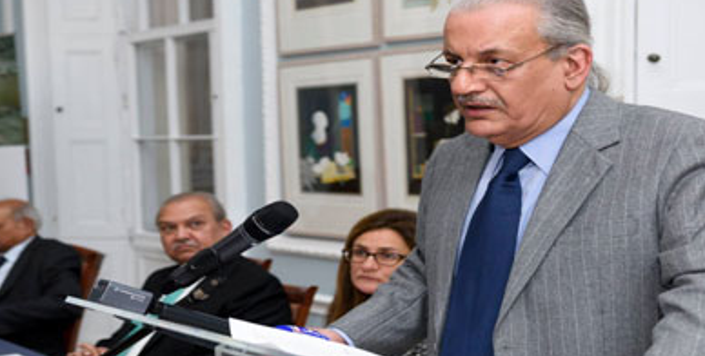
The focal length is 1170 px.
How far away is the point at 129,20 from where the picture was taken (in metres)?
6.50

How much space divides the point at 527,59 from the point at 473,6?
10 centimetres

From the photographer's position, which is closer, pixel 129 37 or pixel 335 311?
pixel 335 311

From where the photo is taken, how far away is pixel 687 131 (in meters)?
1.56

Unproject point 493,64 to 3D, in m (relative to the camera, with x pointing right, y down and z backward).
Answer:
(0.18, -0.15, -1.55)

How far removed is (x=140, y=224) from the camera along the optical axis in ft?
21.3

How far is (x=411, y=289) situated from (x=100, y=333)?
5.10 m

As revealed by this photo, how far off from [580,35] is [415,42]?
2.92 metres

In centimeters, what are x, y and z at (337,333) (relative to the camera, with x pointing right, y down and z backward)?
(-2, 23, -176)

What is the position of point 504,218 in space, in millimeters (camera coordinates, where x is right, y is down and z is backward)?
(212, 58, -1660)

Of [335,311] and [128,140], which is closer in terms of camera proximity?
[335,311]

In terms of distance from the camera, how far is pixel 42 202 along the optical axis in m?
7.01

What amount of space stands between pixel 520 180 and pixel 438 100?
2.73m

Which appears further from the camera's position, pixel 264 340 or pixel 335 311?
pixel 335 311

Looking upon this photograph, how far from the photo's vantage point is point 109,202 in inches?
262

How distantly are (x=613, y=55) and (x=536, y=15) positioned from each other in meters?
2.16

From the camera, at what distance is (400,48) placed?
4.57m

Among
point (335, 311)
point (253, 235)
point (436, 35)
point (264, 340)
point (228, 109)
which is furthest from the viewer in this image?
point (228, 109)

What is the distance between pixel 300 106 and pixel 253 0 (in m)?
0.62

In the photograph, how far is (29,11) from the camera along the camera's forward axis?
6.73m

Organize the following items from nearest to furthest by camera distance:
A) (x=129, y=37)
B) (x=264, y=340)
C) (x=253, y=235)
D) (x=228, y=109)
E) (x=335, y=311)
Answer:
1. (x=264, y=340)
2. (x=253, y=235)
3. (x=335, y=311)
4. (x=228, y=109)
5. (x=129, y=37)

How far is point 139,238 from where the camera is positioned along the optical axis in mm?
6466

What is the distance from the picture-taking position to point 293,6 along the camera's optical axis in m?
5.03
